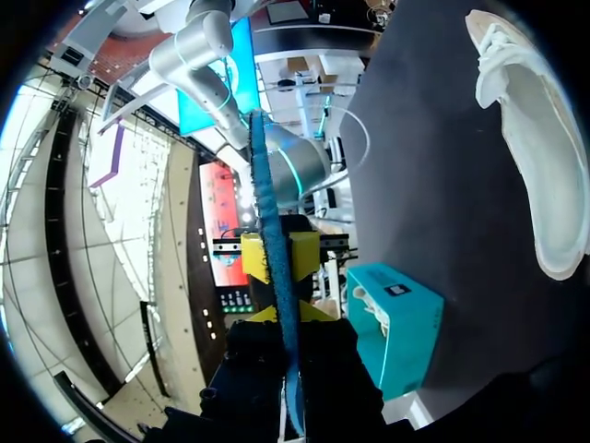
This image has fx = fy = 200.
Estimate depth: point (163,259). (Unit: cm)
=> 481.3
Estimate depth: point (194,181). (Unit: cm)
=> 603.4
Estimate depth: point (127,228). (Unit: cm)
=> 376.2
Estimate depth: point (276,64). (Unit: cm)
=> 233.1
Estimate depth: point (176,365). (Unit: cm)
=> 412.6
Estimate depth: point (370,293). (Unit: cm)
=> 42.7
